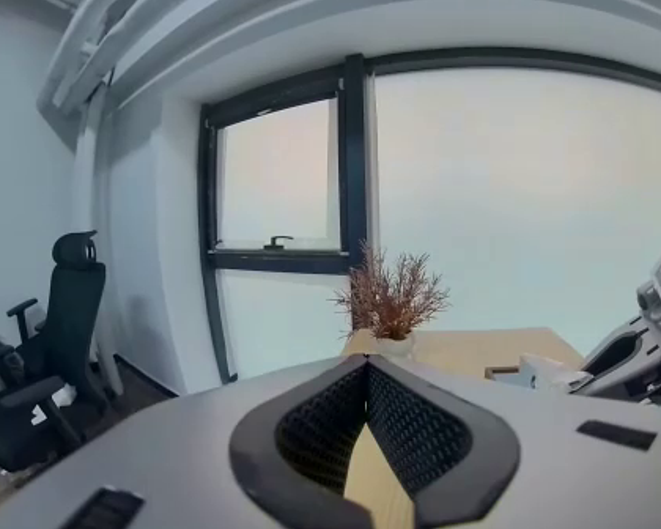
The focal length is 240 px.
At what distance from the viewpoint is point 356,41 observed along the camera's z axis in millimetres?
706

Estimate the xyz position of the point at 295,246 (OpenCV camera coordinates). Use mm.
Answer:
(-172, -86, 1153)

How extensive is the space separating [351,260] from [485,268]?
0.552 meters

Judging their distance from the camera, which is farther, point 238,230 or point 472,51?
point 238,230

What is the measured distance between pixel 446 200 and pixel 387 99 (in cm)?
50.9

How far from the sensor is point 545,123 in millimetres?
623

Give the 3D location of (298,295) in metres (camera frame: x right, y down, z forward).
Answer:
(-0.161, 0.153, 1.192)

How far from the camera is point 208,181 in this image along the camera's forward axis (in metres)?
1.245

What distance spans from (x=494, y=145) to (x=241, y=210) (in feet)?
4.107

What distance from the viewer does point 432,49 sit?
70.0 cm

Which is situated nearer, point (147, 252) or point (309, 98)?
point (309, 98)

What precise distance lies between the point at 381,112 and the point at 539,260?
0.911 meters

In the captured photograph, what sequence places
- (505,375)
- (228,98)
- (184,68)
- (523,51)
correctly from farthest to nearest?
(228,98) > (184,68) > (523,51) > (505,375)

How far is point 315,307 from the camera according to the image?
1.165 meters

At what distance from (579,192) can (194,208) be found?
1864 mm

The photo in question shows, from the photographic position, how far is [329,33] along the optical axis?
0.663 m

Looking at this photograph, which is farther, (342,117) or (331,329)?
(331,329)

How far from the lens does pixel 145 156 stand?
1.050 m

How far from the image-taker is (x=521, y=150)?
2.264ft

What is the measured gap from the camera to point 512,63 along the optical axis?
608 millimetres

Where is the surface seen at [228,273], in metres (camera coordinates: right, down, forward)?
(-0.589, 0.056, 1.360)

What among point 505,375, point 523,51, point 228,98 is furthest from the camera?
point 228,98

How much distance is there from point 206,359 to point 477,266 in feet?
5.083
